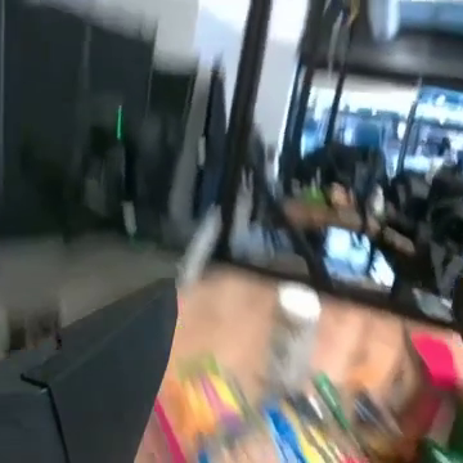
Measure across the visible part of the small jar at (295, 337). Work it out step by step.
Real size: about 4.8 cm
Edge pixels: (271, 334), (316, 341)
Apparent size = sqrt((316 - 271)^2 + (341 - 334)^2) = 46 px
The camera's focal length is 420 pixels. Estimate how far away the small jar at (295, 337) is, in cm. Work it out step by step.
Depth = focal length * real size / apparent size = 420 * 4.8 / 46 = 43.8 cm
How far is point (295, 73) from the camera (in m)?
3.40
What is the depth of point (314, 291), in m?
0.79
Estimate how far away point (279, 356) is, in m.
0.44
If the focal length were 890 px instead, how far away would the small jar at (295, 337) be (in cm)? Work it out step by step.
Depth = focal length * real size / apparent size = 890 * 4.8 / 46 = 92.9 cm
